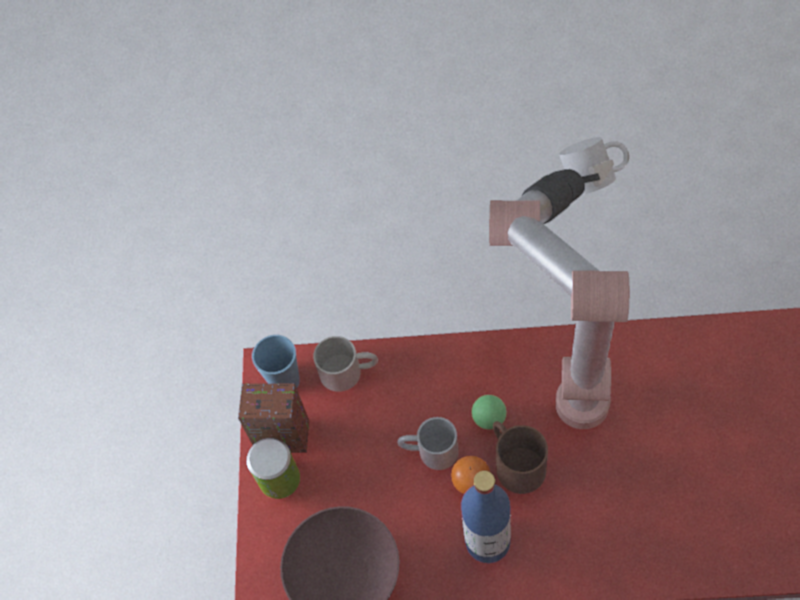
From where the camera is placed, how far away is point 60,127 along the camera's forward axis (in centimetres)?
348.3

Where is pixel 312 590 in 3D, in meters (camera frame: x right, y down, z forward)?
(-0.147, 0.487, 1.882)

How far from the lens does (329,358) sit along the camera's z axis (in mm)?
2098

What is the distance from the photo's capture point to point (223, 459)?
2.898 metres

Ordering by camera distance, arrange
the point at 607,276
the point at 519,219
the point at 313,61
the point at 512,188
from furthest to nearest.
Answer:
the point at 313,61 > the point at 512,188 > the point at 519,219 > the point at 607,276

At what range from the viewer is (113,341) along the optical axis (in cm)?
309.7

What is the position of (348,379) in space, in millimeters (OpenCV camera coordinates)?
(-93, 144, 2036)

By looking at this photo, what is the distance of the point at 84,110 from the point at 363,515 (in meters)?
2.094

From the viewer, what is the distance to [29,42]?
144.44 inches

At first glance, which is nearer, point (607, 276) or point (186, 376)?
point (607, 276)

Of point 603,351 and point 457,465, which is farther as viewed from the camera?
point 457,465

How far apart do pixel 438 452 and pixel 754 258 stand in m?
1.494

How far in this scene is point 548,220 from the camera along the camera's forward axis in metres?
1.819

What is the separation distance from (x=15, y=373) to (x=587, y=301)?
2007mm

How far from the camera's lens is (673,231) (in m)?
3.110

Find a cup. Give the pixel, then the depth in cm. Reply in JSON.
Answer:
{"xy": [276, 359], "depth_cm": 206.7}

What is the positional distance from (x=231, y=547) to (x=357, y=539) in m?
0.955

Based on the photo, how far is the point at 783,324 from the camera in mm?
2054
